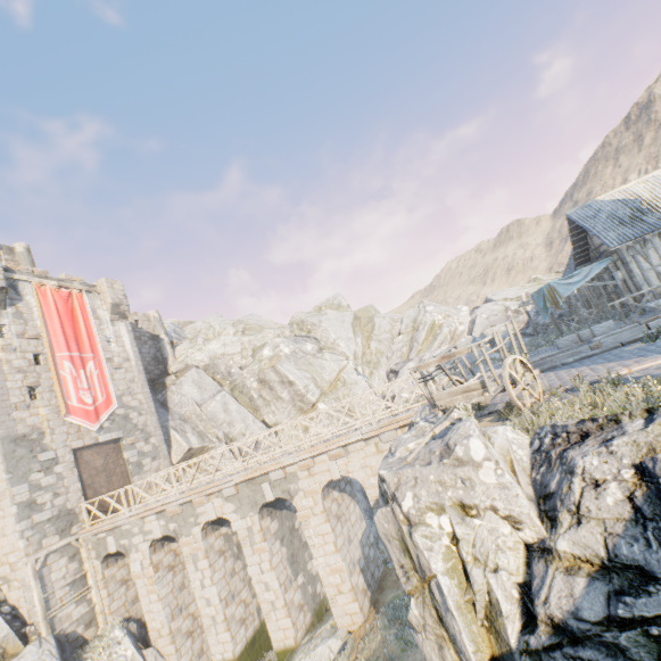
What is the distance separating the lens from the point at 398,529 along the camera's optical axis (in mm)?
5467

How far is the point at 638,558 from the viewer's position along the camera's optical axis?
3.01m

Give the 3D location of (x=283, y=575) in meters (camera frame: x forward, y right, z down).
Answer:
(15.30, -1.95, 10.29)

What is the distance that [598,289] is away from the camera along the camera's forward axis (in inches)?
804

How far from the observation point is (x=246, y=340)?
36.3m

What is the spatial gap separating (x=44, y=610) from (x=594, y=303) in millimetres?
33439

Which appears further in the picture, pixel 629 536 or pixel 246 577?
pixel 246 577

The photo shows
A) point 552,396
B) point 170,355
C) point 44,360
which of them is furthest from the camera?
point 170,355

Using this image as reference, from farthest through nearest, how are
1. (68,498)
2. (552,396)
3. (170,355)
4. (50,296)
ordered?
(170,355), (50,296), (68,498), (552,396)

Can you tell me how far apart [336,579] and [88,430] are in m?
15.6

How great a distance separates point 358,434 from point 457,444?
933 cm

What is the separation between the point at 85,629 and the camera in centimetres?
1660

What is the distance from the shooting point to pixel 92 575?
1755 cm

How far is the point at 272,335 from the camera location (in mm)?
37904

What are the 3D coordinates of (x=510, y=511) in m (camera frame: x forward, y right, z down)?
(4.03, 2.02, 2.04)

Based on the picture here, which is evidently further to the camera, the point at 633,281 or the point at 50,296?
the point at 50,296

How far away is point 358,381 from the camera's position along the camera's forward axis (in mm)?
33244

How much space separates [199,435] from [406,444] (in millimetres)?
24063

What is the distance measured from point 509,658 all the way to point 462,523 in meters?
1.25

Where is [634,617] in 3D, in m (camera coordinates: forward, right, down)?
(2.86, 2.44, 2.31)

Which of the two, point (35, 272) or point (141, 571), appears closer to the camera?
point (141, 571)

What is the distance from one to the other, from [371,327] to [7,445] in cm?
3021

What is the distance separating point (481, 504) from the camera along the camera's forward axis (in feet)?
14.2
